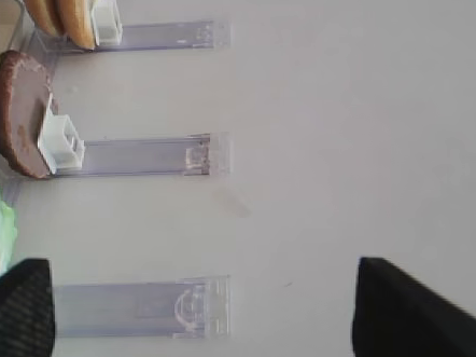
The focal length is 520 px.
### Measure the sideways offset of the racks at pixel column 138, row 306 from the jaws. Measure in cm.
4.1 left

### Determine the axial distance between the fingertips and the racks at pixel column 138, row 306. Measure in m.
0.183

